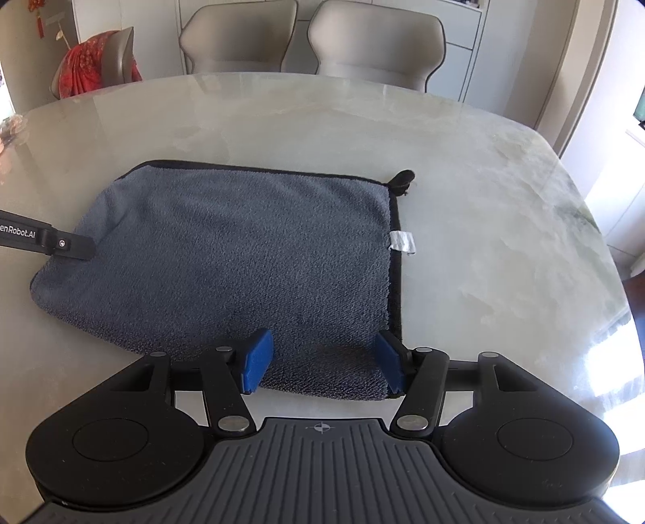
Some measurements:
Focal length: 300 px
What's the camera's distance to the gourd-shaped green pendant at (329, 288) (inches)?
I'd need a view that shows the gourd-shaped green pendant, and this one doesn't.

